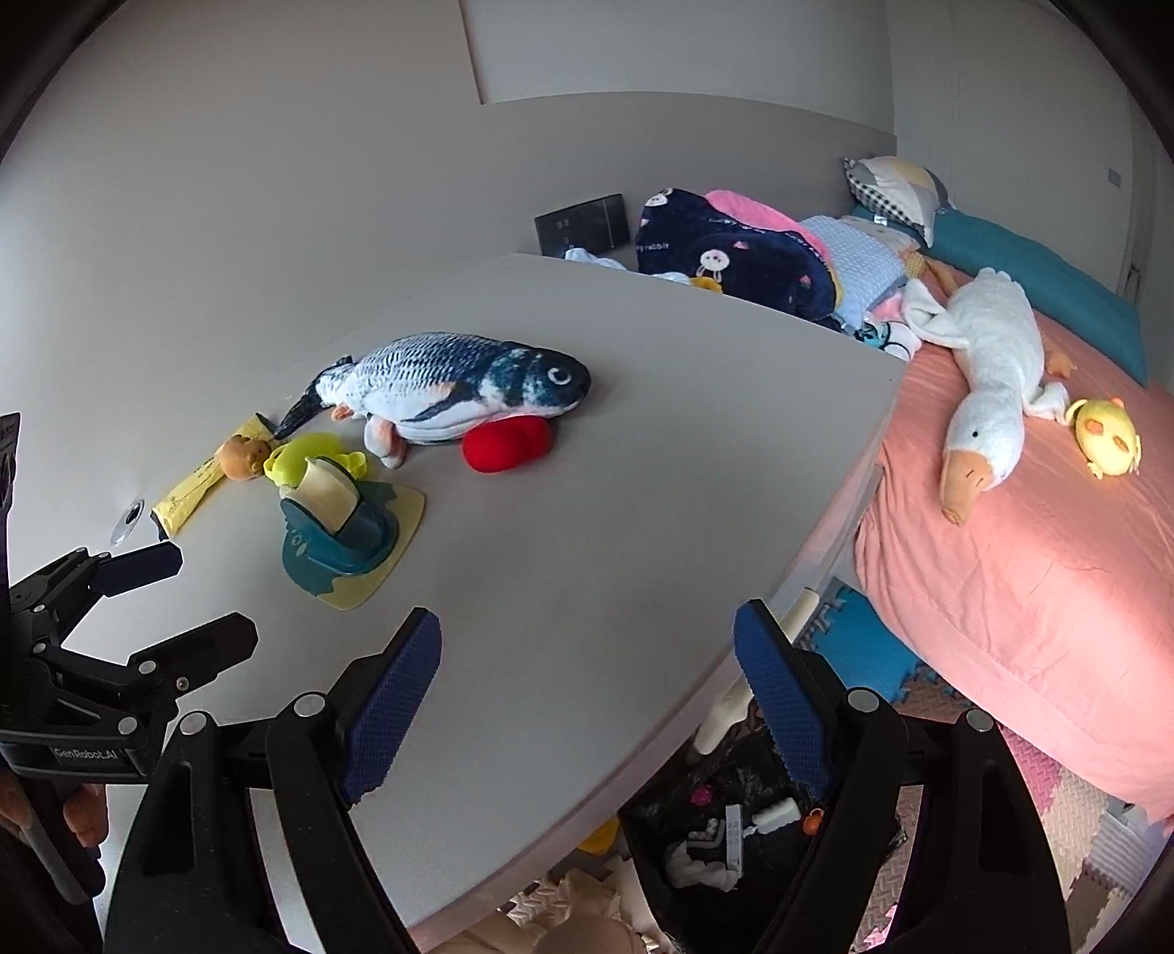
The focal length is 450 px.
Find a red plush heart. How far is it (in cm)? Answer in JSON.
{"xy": [499, 445], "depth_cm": 22.3}
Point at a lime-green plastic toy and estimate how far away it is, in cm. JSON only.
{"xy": [287, 461], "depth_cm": 23.2}
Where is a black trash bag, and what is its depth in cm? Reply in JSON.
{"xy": [739, 766], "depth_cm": 67.1}
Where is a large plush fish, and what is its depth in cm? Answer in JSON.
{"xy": [425, 389], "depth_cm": 24.1}
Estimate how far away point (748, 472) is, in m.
0.218
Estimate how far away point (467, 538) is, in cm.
21.5
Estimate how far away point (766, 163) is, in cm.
79.9
